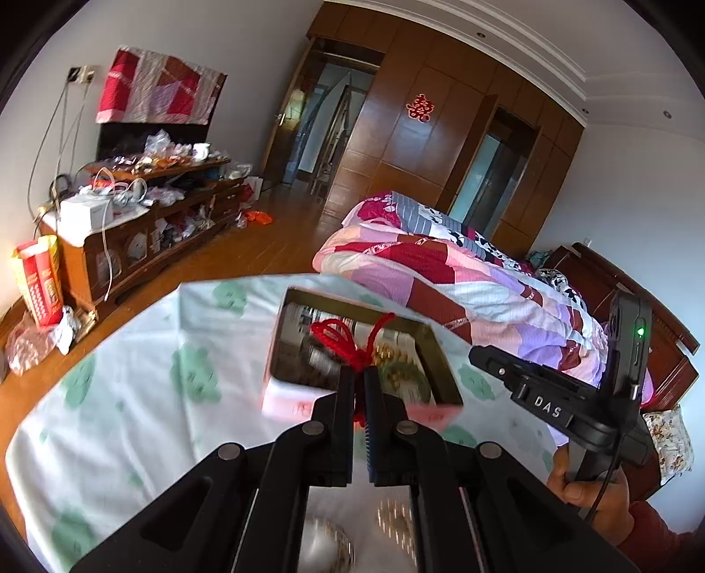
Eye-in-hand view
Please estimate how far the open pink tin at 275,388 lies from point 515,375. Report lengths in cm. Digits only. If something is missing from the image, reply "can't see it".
18.1
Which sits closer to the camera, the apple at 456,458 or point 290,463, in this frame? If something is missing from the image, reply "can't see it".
can't see it
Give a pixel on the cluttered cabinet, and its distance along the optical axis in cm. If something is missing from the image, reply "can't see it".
131,229, 78.8 centimeters
